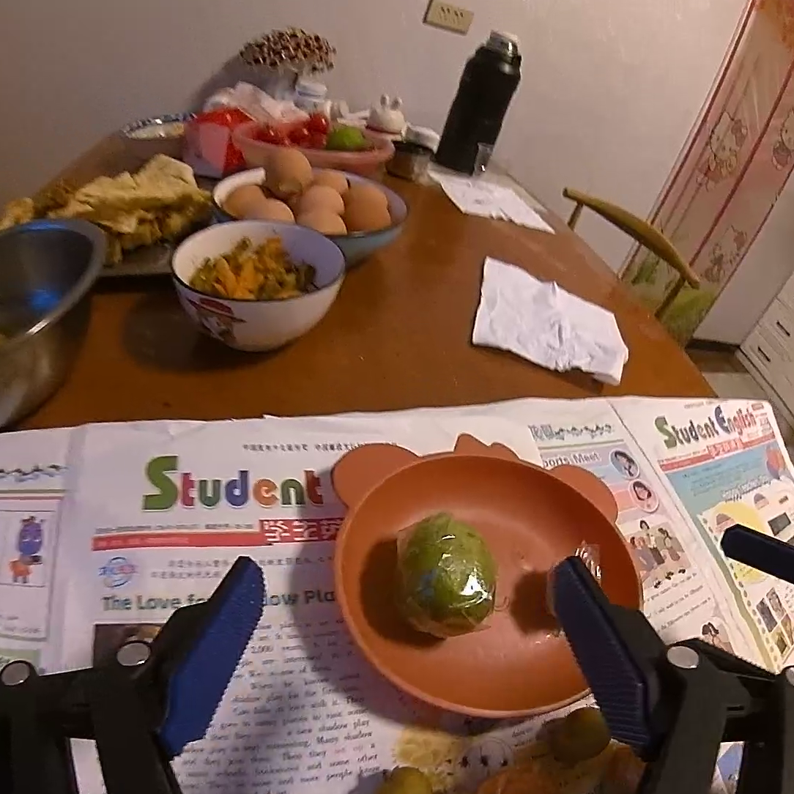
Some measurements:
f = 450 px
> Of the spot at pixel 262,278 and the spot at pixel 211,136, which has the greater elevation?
The spot at pixel 211,136.
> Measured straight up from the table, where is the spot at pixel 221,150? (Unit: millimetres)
46 millimetres.
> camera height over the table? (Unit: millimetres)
198 millimetres.
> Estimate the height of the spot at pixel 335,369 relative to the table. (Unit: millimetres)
0 millimetres.
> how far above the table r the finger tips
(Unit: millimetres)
78 millimetres.
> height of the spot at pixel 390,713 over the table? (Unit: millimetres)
0 millimetres.
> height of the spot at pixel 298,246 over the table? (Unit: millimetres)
45 millimetres.
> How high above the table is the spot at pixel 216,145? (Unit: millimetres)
52 millimetres.
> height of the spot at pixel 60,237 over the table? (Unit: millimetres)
65 millimetres.
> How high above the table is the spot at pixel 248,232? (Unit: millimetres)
50 millimetres.
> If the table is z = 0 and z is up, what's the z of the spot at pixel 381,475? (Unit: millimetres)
27 millimetres.
